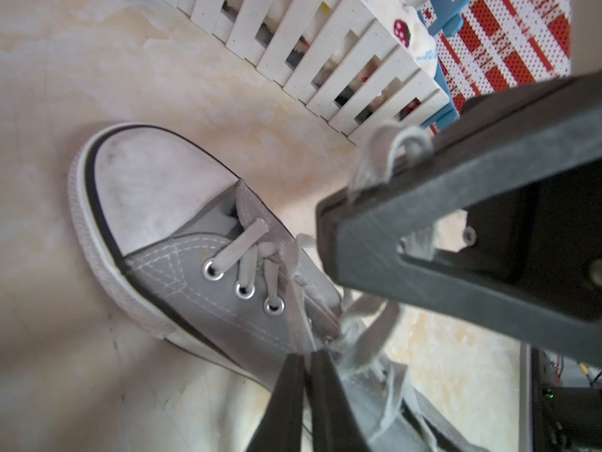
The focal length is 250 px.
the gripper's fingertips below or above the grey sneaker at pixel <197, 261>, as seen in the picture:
below
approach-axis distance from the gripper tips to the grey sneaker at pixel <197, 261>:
2.8 cm
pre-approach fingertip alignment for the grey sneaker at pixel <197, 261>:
4.6 cm left, 2.5 cm up
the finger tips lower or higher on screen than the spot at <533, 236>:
lower
